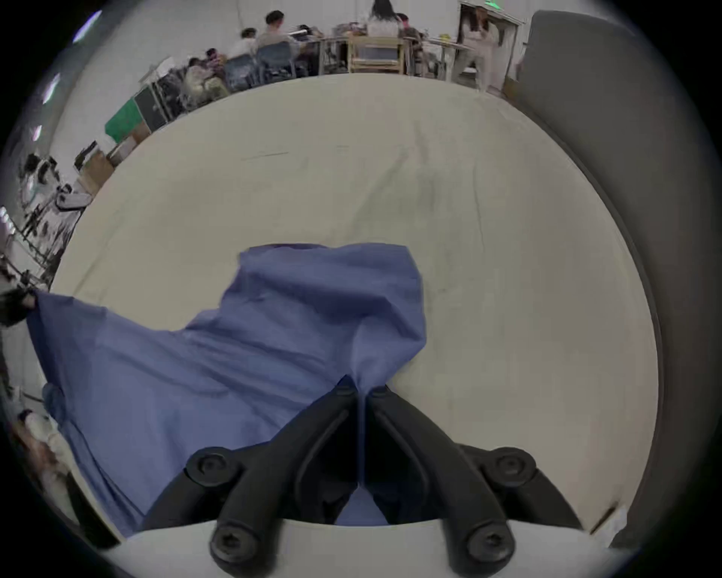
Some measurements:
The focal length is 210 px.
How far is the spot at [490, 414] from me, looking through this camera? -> 117 millimeters.
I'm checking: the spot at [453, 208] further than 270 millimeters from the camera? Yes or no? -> No.
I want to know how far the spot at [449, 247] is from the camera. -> 174 millimeters.
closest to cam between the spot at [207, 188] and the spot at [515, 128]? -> The spot at [207, 188].
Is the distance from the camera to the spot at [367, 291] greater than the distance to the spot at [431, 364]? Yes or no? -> Yes.
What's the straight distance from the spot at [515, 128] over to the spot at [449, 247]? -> 483 millimeters.
